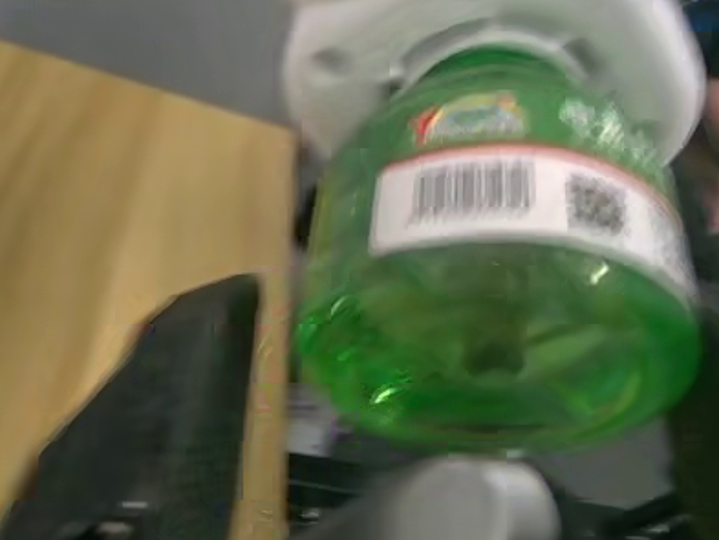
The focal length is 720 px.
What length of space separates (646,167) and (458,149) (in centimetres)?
2.4

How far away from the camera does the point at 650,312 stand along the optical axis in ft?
0.246

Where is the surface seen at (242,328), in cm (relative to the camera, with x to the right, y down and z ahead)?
(-1.3, 0.6, 7.9)

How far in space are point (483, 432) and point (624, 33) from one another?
53 mm

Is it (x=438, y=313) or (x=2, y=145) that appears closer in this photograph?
(x=438, y=313)

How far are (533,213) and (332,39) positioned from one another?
0.130 feet

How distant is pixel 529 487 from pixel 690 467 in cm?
32.8

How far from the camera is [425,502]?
1.351 ft

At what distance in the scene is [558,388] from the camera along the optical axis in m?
0.084

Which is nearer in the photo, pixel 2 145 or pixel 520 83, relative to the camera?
pixel 520 83

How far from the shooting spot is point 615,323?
0.075 m

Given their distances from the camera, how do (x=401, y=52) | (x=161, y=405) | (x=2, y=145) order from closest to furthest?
(x=161, y=405), (x=401, y=52), (x=2, y=145)

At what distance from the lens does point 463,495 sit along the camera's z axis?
39.5 cm

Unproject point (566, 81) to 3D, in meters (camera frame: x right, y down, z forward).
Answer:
(0.025, -0.023, 0.086)

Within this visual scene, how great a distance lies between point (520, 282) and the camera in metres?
0.072

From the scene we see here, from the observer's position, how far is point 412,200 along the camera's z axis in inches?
2.91

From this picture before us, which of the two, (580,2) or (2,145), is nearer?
(580,2)

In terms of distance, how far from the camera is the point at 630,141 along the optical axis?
0.271 feet

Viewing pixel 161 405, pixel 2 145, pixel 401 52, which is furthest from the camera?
pixel 2 145

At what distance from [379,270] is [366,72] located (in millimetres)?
35

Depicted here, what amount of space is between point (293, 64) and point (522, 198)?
42mm

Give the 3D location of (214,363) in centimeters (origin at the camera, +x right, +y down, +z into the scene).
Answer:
(-1.4, 0.9, 7.2)

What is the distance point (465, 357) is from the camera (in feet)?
0.266
